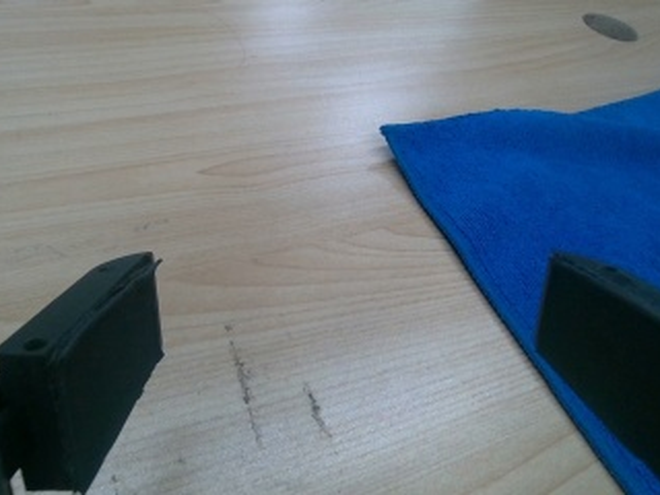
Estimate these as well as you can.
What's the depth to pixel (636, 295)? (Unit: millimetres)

78 mm

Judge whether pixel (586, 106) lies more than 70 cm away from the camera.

no

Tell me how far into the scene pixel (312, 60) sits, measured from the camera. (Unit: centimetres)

28.3 cm

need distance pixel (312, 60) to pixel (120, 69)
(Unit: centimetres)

11.5 cm

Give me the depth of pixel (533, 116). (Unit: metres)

0.270 m

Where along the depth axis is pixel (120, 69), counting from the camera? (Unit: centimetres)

24.1 cm

